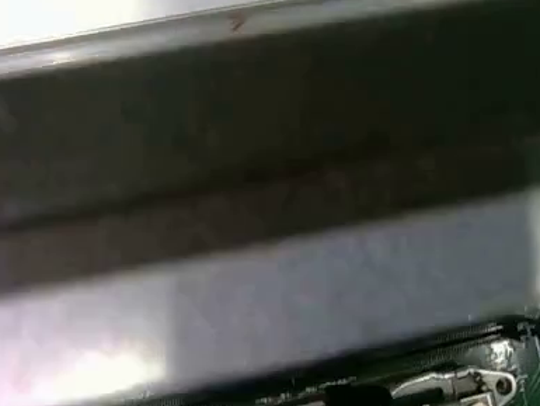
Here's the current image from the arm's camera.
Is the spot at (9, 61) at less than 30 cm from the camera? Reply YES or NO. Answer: YES
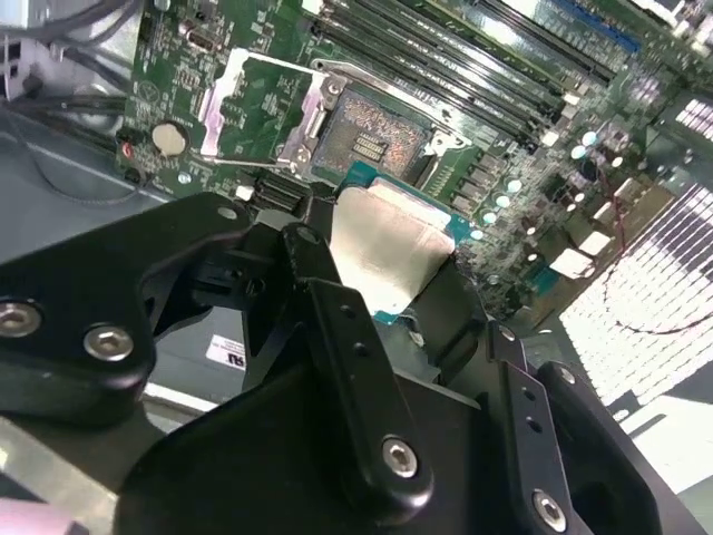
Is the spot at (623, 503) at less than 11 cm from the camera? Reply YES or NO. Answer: YES
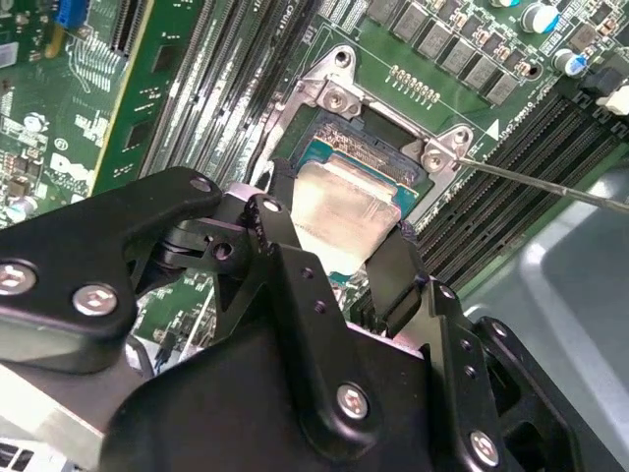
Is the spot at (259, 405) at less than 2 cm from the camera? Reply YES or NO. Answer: NO
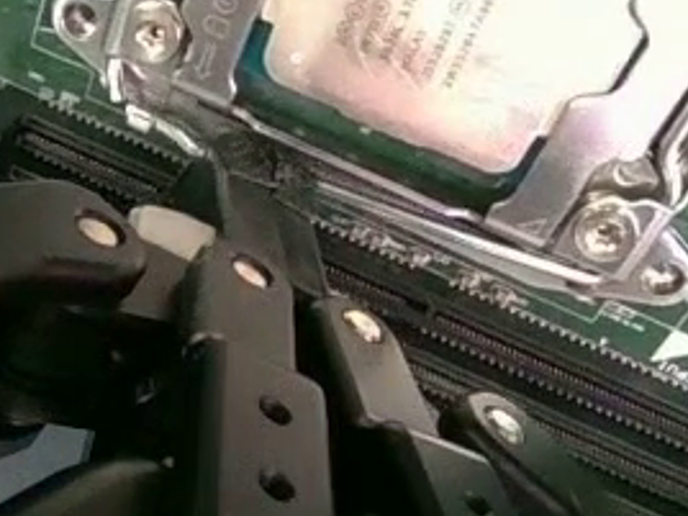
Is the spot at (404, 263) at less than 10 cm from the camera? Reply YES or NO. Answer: NO
